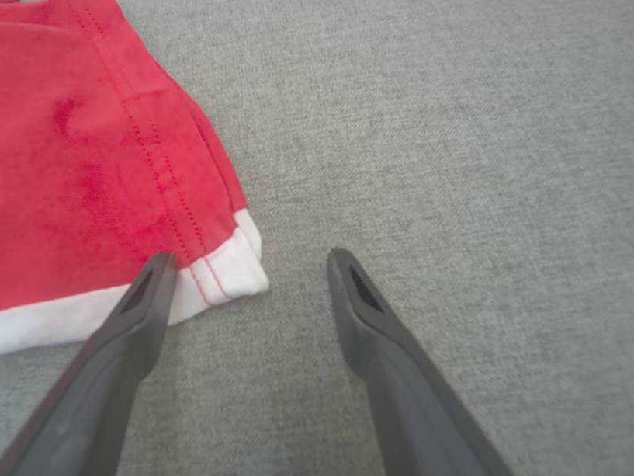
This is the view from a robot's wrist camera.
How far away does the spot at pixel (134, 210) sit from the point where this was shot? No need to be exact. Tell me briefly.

Somewhere near 4 inches.

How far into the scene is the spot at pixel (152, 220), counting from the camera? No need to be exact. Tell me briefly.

4 inches from the camera.

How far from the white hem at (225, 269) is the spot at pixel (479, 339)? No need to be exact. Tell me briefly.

About 3 inches.

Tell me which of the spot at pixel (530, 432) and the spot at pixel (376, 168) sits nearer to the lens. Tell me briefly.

Going with the spot at pixel (530, 432).

